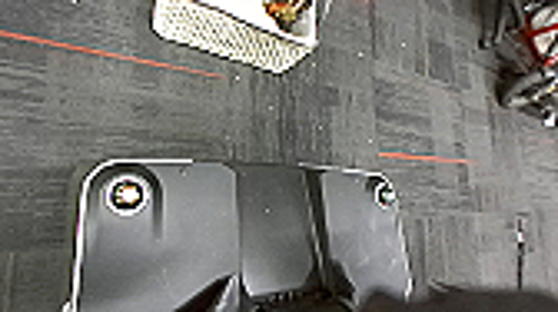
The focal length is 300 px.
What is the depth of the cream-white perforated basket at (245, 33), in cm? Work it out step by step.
Actual size: about 41.3 cm
Edges: (153, 22), (317, 42)
Size in the image = sqrt((317 - 153)^2 + (42 - 22)^2) = 165 px
Depth = focal length * actual size / size in the image = 300 * 41.3 / 165 = 75.1 cm
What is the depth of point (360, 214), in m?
0.658
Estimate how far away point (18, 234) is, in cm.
56.6
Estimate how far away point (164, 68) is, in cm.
75.4
